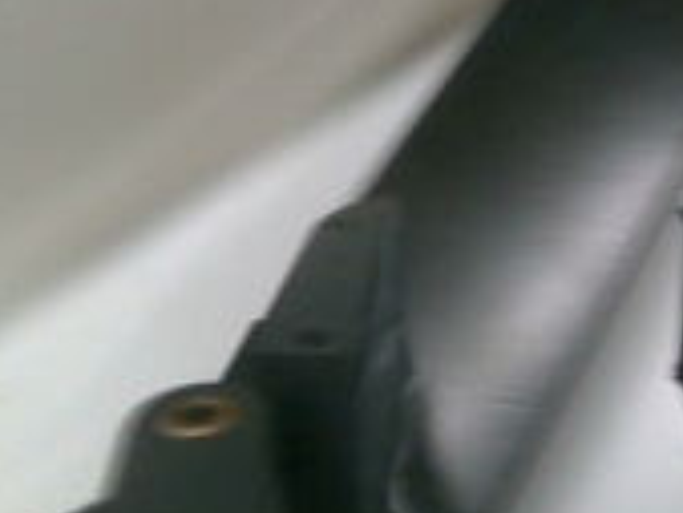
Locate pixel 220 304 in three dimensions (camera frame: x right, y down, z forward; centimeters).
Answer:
(-2.8, 1.1, 21.3)

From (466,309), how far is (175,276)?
3.59 inches

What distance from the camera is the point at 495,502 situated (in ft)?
0.45

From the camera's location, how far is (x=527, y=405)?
14.1 cm

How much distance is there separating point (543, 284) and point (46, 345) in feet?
0.40

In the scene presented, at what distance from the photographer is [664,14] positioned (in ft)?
0.55

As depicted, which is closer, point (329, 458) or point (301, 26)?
point (329, 458)

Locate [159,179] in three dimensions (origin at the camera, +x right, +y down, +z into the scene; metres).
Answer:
(-0.043, -0.019, 0.217)

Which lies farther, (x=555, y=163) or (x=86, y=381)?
(x=86, y=381)

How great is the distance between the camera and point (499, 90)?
164 mm

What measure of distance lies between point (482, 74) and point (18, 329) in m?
0.12

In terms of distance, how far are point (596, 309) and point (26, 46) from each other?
0.373 ft

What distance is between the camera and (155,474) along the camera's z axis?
66 millimetres

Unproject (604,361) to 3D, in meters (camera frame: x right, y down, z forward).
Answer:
(0.059, 0.024, 0.193)

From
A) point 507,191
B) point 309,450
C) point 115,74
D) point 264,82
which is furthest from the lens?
point 264,82

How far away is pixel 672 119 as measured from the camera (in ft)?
0.52

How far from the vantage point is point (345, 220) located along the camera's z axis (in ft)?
0.32

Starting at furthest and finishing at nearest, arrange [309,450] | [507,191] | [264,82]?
1. [264,82]
2. [507,191]
3. [309,450]

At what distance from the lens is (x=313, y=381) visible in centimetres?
7.5

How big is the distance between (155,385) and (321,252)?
125 millimetres

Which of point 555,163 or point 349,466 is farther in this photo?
point 555,163

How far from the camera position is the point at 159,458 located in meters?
0.07
